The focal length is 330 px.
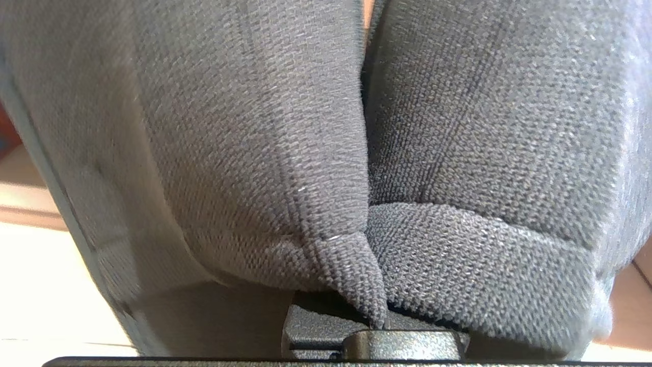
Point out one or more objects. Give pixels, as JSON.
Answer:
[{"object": "slippers", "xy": [326, 153]}]

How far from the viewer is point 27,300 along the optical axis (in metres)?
0.717

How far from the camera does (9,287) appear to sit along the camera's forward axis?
0.734m

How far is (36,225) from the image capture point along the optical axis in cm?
84.4

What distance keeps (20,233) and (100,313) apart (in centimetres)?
34.8

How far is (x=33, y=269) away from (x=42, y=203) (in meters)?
0.161

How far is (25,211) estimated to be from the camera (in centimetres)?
81.0

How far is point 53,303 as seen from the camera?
719 mm

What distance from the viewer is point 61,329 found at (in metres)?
0.684

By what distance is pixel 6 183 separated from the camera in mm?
846

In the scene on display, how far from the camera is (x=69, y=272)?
77.4 centimetres

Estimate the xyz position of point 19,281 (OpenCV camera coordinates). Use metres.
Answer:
(-0.710, 0.221, 0.746)

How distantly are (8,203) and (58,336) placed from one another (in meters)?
0.379

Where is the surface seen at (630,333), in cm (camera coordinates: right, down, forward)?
(73.8, 36.5, 80.2)
